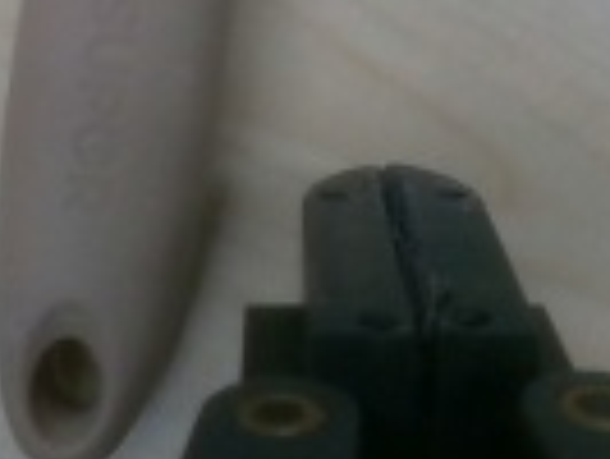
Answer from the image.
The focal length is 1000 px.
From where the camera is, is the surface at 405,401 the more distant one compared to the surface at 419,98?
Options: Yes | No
No
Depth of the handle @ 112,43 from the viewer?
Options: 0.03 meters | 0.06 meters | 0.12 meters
0.12 meters
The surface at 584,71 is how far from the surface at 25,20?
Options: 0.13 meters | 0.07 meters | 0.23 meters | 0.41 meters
0.07 meters
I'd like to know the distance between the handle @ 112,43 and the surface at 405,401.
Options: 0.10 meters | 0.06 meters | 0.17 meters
0.06 meters
